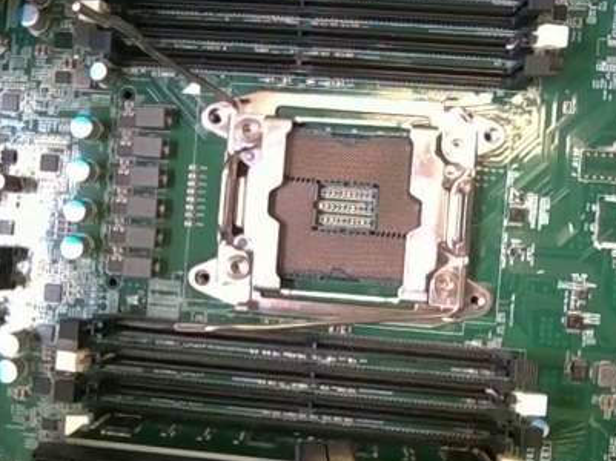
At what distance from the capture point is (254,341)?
0.683 feet

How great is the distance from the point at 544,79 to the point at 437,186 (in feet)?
0.172

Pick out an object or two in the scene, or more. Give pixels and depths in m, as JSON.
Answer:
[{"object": "ram", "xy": [205, 435], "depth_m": 0.194}, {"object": "CPU socket", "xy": [329, 202], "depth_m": 0.208}]

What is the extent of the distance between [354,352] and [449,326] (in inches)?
1.32

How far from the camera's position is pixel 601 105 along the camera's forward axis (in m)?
0.207

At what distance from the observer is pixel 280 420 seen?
208 mm

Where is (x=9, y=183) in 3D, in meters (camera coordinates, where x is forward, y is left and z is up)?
(0.207, 0.105, 0.016)

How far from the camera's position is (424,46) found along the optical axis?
0.677ft

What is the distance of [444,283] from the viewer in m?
0.204

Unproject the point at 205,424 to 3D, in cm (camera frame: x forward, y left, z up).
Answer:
(20.6, 3.6, -6.7)

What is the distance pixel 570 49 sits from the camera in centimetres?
20.7

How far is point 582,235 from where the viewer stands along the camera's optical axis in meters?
0.207

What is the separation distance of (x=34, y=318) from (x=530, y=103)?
0.621ft

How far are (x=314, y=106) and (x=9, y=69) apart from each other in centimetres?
11.2

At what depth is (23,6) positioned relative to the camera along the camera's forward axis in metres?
0.206
